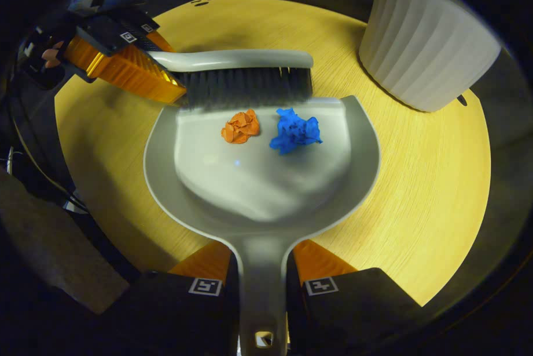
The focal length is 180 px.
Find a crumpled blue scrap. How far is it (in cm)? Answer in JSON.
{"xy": [294, 130], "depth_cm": 17.9}
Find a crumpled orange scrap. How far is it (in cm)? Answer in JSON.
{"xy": [240, 126], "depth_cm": 18.6}
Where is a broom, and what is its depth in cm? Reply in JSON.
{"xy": [236, 76], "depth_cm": 16.4}
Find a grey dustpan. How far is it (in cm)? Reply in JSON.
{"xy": [260, 183], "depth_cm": 17.7}
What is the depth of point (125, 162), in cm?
20.8
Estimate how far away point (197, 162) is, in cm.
18.6
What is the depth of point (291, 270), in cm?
8.4
